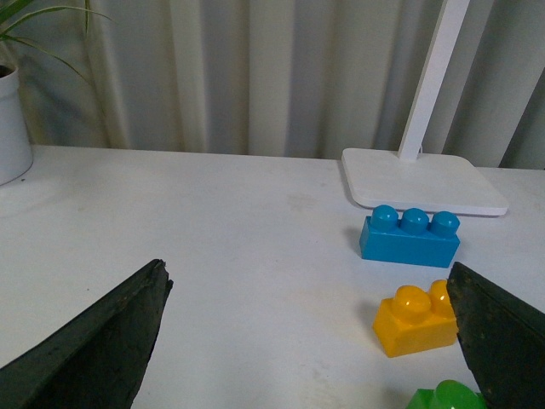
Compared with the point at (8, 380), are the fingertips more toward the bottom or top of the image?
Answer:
The fingertips are nearer the top of the image than the point at (8, 380).
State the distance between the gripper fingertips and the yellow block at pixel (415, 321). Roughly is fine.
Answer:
Distance is 19 centimeters.
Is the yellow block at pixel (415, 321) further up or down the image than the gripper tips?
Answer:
In the image, the yellow block at pixel (415, 321) appears further down.
